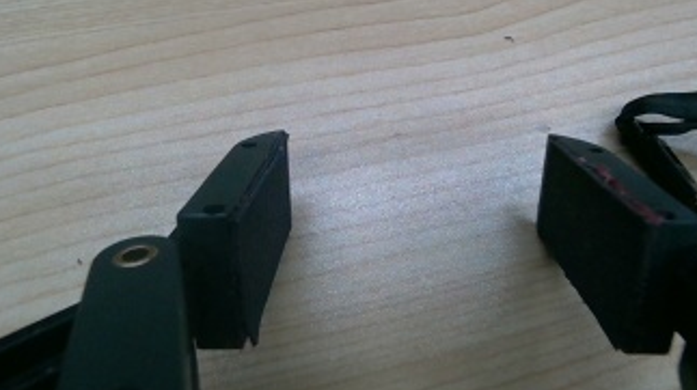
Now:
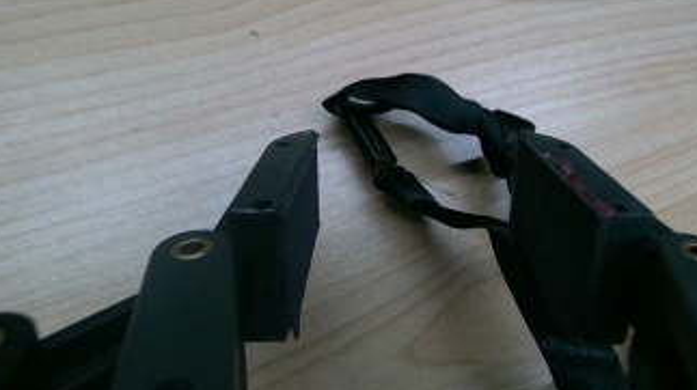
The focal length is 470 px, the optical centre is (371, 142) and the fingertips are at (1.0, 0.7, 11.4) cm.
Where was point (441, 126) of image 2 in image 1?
out of view
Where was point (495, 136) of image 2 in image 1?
out of view
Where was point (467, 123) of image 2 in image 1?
out of view
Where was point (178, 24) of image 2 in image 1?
[427, 26]
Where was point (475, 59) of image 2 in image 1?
out of view
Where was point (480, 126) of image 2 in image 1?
out of view
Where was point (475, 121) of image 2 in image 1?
out of view
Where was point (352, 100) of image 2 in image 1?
[646, 116]
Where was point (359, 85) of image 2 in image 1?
[652, 98]
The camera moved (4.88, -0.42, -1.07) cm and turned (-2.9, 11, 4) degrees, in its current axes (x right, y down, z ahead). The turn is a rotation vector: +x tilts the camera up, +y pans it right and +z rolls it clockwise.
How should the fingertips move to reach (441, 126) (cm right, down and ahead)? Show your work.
Same point in image 1: out of view, so can't triangulate
Depth ≈ 12.1 cm
Right of the camera = (x − centre x) × depth / focal length = (441 − 371) × 12.1 / 470 = 1.8 cm
Down from the camera = (y − centre y) × depth / focal length = (126 − 142) × 12.1 / 470 = -0.4 cm
Offset = (right, down, depth) − fingertips = (1.8, -0.4, 12.1) − (1.0, 0.7, 11.4) = (0.8, -1.1, 0.7) cm
Between the fingers? maybe
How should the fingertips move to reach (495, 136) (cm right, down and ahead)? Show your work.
Same point in image 1: out of view, so can't triangulate
Depth ≈ 11.1 cm
Right of the camera = (x − centre x) × depth / focal length = (495 − 371) × 11.1 / 470 = 2.9 cm
Down from the camera = (y − centre y) × depth / focal length = (136 − 142) × 11.1 / 470 = -0.1 cm
Offset = (right, down, depth) − fingertips = (2.9, -0.1, 11.1) − (1.0, 0.7, 11.4) = (1.9, -0.8, -0.3) cm
Between the fingers? yes
